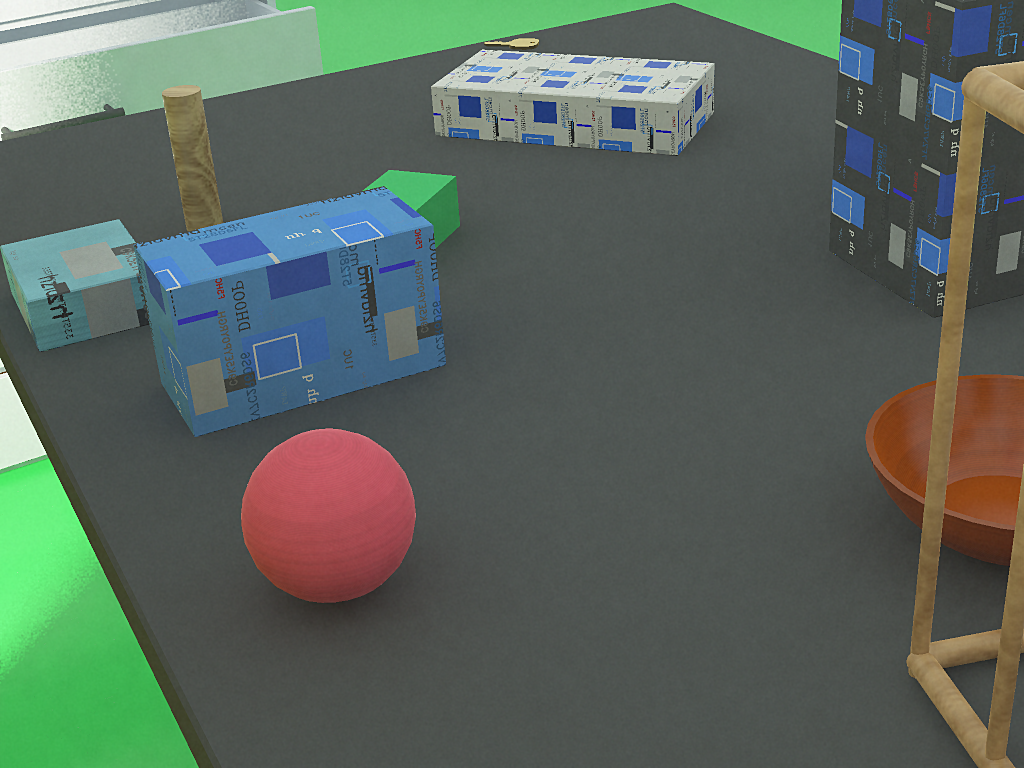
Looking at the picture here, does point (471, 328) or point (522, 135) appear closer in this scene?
point (471, 328)

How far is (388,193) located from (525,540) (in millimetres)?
221

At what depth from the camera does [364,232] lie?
682mm

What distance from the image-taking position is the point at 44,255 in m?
0.802

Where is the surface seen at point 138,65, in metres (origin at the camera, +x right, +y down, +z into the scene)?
(-0.428, -0.365, 1.643)

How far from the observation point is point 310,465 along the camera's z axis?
527 mm

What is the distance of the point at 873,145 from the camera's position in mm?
752

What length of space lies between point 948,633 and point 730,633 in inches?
3.09

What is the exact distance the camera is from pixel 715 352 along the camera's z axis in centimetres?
72.0

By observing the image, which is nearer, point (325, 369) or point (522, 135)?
point (325, 369)

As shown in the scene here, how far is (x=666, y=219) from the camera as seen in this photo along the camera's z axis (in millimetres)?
872

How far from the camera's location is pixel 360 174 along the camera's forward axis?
3.187 ft

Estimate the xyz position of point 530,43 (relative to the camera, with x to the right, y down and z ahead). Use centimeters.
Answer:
(1.6, -28.8, 121.3)

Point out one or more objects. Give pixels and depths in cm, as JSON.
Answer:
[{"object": "ball", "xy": [328, 515], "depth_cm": 52.0}, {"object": "box", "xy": [76, 284], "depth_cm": 76.5}]

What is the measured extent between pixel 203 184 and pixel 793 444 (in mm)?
425

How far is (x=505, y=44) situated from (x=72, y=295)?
1.855 ft

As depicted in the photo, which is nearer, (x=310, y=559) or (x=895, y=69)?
(x=310, y=559)

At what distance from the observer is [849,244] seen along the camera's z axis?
79.5cm
